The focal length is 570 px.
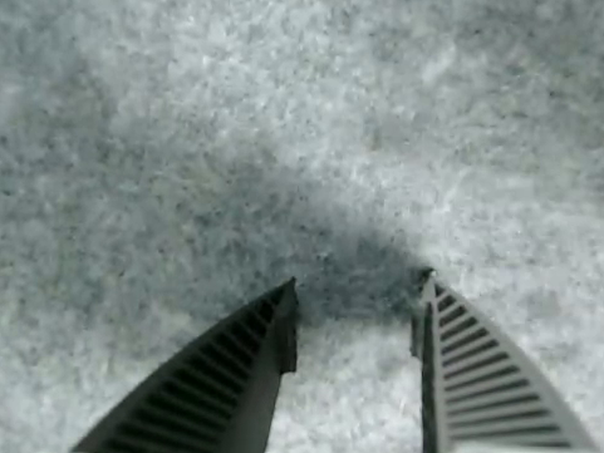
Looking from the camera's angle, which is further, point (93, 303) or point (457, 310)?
point (93, 303)

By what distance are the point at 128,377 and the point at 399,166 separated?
0.075m

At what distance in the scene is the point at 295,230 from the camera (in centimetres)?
11.8

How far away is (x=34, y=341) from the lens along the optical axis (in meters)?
0.132

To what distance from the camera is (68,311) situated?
0.129 meters

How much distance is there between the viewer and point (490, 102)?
110 mm

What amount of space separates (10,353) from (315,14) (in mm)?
102

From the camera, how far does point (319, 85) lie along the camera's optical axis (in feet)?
0.374

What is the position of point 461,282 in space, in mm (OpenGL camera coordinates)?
(33, -12, -117)

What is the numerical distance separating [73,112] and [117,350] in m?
0.053

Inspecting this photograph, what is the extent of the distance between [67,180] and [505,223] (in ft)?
0.306

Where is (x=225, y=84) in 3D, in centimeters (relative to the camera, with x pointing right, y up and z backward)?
(-1.6, 2.9, -11.6)

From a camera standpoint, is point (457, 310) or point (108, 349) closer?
point (457, 310)

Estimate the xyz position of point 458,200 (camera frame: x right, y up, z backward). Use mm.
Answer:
(32, 5, -114)

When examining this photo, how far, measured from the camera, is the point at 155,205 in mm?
122

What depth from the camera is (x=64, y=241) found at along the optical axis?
5.01 inches

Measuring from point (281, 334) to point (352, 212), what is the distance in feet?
0.093

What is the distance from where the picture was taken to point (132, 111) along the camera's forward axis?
0.393 ft

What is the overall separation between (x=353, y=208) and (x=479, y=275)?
0.097 ft

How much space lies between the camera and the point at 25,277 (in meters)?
0.130
